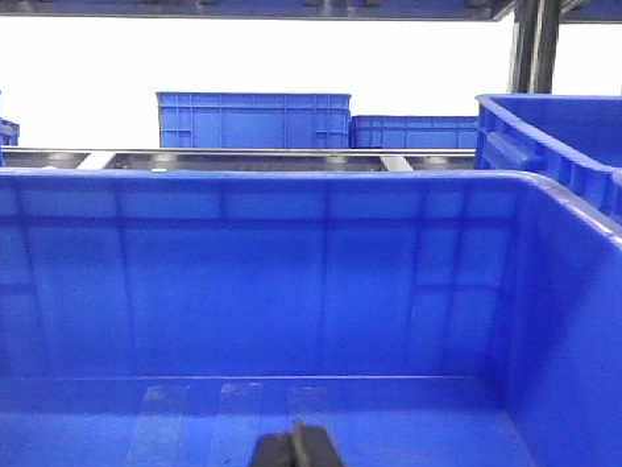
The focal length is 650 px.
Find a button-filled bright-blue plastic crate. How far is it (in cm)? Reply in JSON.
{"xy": [195, 119], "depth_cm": 141.3}
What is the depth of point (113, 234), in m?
0.437
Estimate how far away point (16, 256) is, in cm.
44.4
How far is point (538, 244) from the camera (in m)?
0.411
